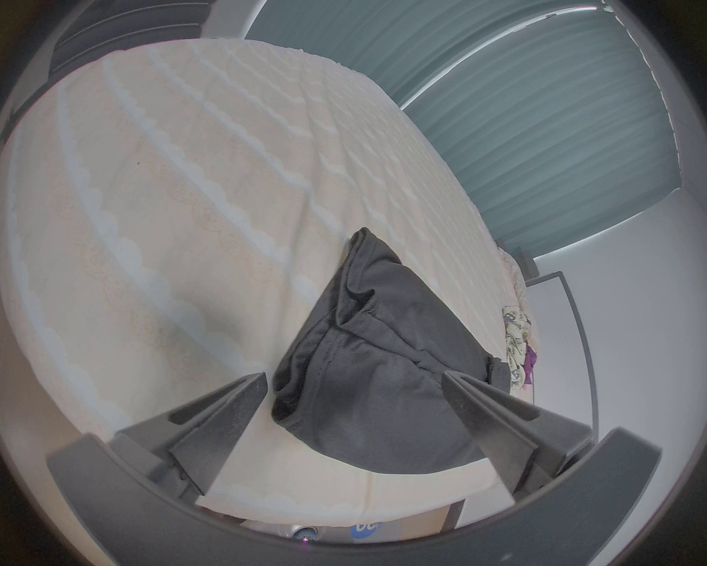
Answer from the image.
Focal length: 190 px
Relative to the camera, pixel (366, 262) sits at a depth of 7.2 inches.
From the viewpoint of this photo, pixel (243, 330) is 4.4 inches away.
The distance between the lens and pixel (215, 196) is 4.8 inches.
The actual distance between pixel (500, 213) and pixel (243, 330) is close to 78.9 inches.
